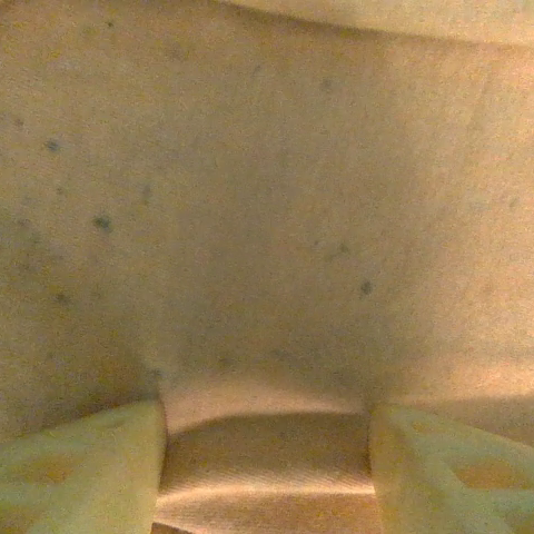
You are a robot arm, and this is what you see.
- tool tip to the cloth located at x=272, y=223, distance please
[cm]
- 4.3 centimeters.
